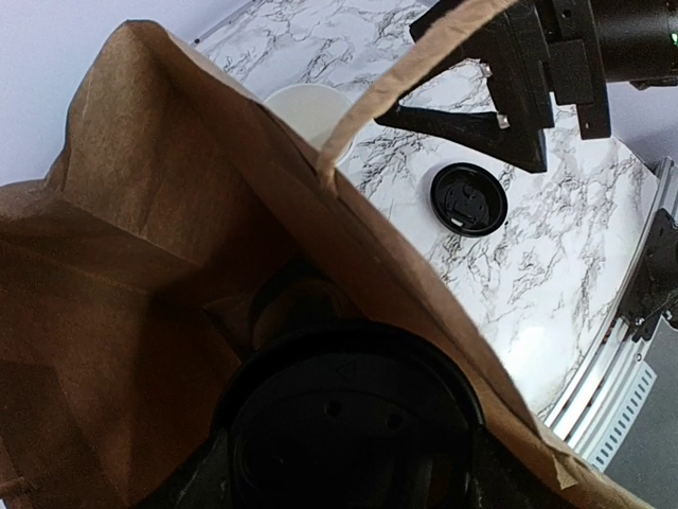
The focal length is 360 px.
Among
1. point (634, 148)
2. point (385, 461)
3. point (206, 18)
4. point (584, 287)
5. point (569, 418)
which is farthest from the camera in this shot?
point (206, 18)

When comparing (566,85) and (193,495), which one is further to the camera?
(566,85)

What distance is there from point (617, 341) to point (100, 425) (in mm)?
497

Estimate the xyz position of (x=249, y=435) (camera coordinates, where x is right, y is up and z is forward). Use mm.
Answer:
(-27, -48, 89)

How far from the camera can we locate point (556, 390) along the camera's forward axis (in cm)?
33.7

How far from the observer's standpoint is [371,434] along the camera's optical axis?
0.089m

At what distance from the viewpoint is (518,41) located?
8.8 centimetres

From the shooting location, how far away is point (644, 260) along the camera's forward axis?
0.366m

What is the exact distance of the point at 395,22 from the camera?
0.471 metres

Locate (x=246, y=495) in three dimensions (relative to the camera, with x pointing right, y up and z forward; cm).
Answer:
(-2.8, -6.6, 8.4)

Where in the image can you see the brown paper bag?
[138, 212]

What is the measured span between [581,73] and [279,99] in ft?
0.834

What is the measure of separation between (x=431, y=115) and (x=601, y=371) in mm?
388

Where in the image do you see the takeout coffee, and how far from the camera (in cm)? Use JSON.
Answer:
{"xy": [350, 424], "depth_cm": 9.0}

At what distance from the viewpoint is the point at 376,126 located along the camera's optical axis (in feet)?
1.377

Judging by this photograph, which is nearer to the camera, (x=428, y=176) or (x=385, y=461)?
(x=385, y=461)

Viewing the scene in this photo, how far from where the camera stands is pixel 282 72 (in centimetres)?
44.7

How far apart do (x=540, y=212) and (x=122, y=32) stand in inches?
17.10

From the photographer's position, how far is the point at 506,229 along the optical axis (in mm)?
383
